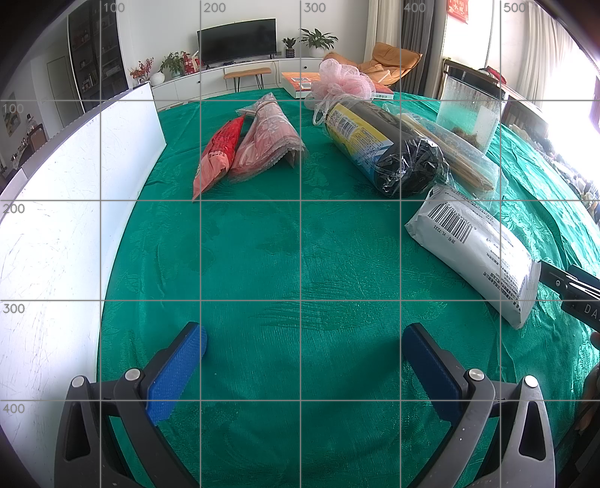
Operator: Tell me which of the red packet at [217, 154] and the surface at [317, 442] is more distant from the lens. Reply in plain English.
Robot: From the camera's viewpoint, the farther of the red packet at [217, 154] and the surface at [317, 442] is the red packet at [217, 154].
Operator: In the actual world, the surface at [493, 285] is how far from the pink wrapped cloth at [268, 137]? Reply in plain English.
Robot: The direct distance between the surface at [493, 285] and the pink wrapped cloth at [268, 137] works out to 20.5 cm.
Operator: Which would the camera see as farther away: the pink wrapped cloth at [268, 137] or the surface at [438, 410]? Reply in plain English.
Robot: Checking the pink wrapped cloth at [268, 137] against the surface at [438, 410], the farther from the camera turns out to be the pink wrapped cloth at [268, 137].
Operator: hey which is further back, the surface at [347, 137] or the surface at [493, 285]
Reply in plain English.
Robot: Measured from the camera, the farther of the surface at [347, 137] and the surface at [493, 285] is the surface at [347, 137].
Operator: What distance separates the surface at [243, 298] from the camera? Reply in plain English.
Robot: The distance from the camera to the surface at [243, 298] is 12.2 cm.
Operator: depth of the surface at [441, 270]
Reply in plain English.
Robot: Along the camera's viewing axis, the surface at [441, 270] is 13.2 cm out.
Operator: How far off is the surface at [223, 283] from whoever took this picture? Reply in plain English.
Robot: The camera is separated from the surface at [223, 283] by 12.7 cm.
